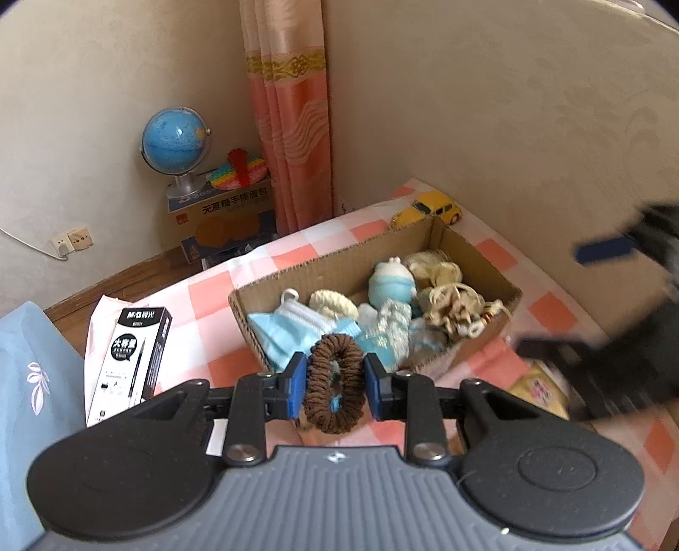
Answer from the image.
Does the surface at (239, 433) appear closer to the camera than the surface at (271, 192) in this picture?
yes
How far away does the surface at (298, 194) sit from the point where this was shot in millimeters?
The surface at (298, 194) sits about 801 millimetres away.
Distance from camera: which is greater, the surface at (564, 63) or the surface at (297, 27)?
I'd go with the surface at (297, 27).
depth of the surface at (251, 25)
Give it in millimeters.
534 millimetres.
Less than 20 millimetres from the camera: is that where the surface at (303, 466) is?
no
